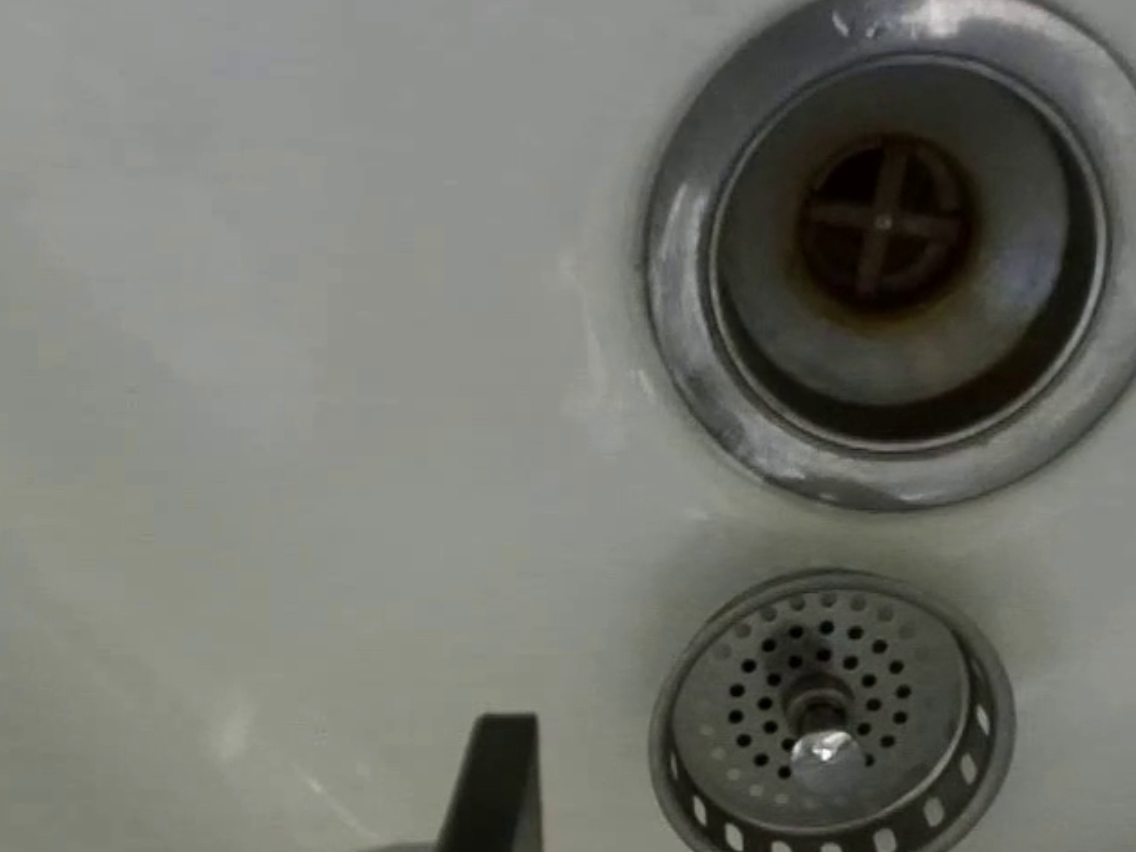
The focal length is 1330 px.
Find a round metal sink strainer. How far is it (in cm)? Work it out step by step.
Pixel: (834, 715)
Edge pixels: (686, 655), (975, 820)
Size in the image = √((975 − 686)² + (820 − 655)²) = 333 px
Actual size ≈ 8.0 cm
Depth = focal length × actual size / size in the image = 1330 × 8.0 / 333 = 32.0 cm
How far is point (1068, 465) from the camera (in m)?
0.30
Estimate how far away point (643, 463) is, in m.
0.31
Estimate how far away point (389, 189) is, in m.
0.28
